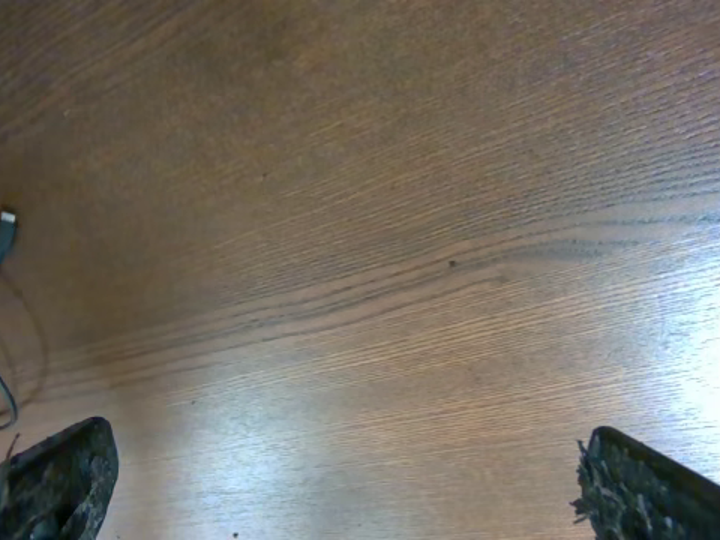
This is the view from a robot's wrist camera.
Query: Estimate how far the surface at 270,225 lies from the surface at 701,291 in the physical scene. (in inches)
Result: 8.5 in.
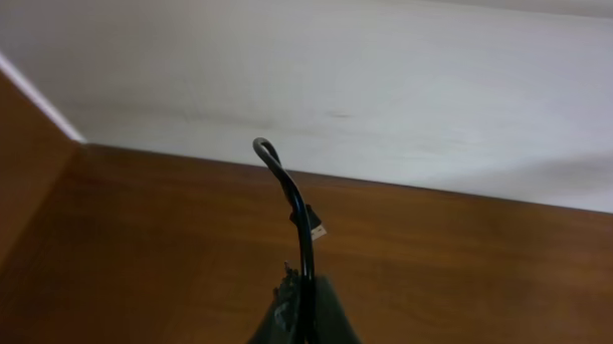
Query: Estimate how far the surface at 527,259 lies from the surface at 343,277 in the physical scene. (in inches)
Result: 12.8 in.
